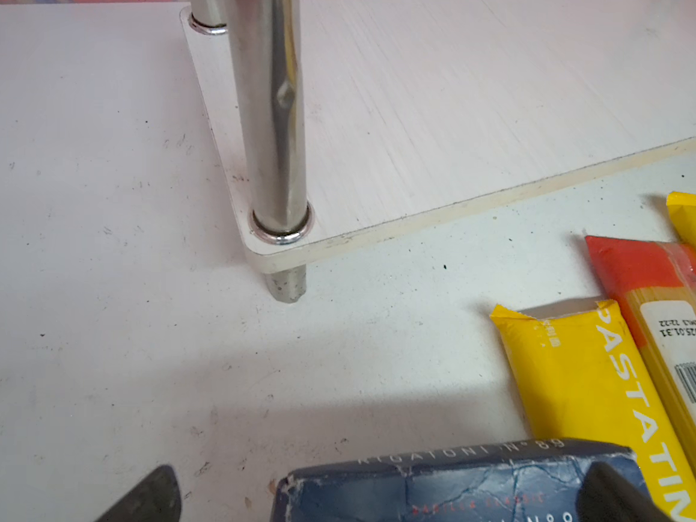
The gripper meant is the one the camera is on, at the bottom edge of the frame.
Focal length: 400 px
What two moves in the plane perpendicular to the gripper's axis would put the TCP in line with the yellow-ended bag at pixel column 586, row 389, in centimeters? 11 to the right; 7 down
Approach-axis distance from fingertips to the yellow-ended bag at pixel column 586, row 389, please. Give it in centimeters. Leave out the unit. 10
